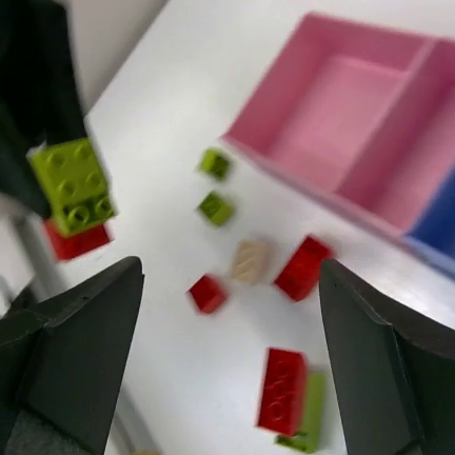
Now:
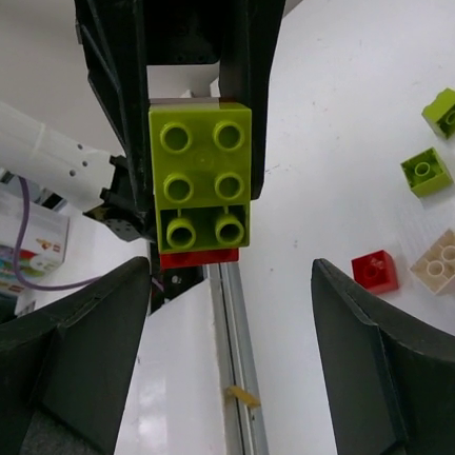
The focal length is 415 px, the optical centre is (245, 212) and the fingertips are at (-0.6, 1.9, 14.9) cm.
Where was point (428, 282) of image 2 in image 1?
[243, 280]
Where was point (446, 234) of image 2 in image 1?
[239, 244]
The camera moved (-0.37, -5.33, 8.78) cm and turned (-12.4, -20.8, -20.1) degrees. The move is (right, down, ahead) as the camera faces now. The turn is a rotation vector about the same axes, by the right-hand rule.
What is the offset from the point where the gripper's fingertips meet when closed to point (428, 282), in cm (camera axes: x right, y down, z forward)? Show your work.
In image 1: (243, 280)
Lens distortion: small
Corrected for the turn = (243, 280) rotated by (12.4, 20.8, 20.1) degrees = (388, 214)
Parallax in y = 214 - 282 = -68 px
Pixels from centre = 214 - 212 = 2 px
Depth = (focal length * move down - pixels from centre * move ahead) / parallax = (415 * (-5.33) - 2 * 8.78) / (-68) = (-2211.95 - 17.56) / (-68) = -2229.51 / (-68) = 32.8 cm
Right of the camera ~ 14.6 cm
Down from the camera ~ 5.6 cm
From the fingertips = (right, down, depth) - fingertips = (14.6, 5.6, 32.8) - (-0.6, 1.9, 14.9) = (15.2, 3.7, 17.9) cm
Between the fingers? no
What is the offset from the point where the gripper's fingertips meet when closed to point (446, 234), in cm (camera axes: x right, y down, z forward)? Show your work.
In image 1: (239, 244)
Lens distortion: small
Corrected for the turn = (239, 244) rotated by (12.4, 20.8, 20.1) degrees = (398, 177)
Parallax in y = 177 - 234 = -57 px
Pixels from centre = 177 - 212 = -35 px
Depth = (focal length * move down - pixels from centre * move ahead) / parallax = (415 * (-5.33) - (-35) * 8.78) / (-57) = (-2211.95 - (-307.3)) / (-57) = -1904.65 / (-57) = 33.4 cm
Right of the camera ~ 16.3 cm
Down from the camera ~ 1.7 cm
From the fingertips = (right, down, depth) - fingertips = (16.3, 1.7, 33.4) - (-0.6, 1.9, 14.9) = (16.9, -0.2, 18.5) cm
Between the fingers? no
